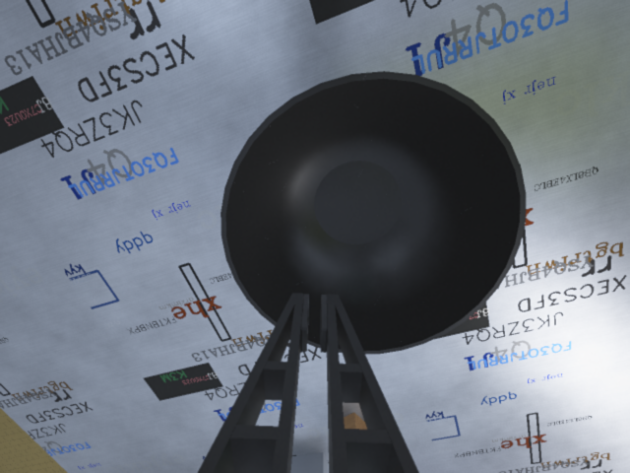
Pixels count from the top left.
In camera coordinates, the block at column 309, row 463 has a depth of 350 mm.
The distance between the lens and the surface at column 376, row 167 is 220 mm.
Of the surface at column 318, row 365 and the bowl at column 375, row 208, the camera is closer to the bowl at column 375, row 208.
Measured from the camera, the surface at column 419, row 215 is 228 mm away.
From the lens, the surface at column 366, row 76 is about 137 mm away.
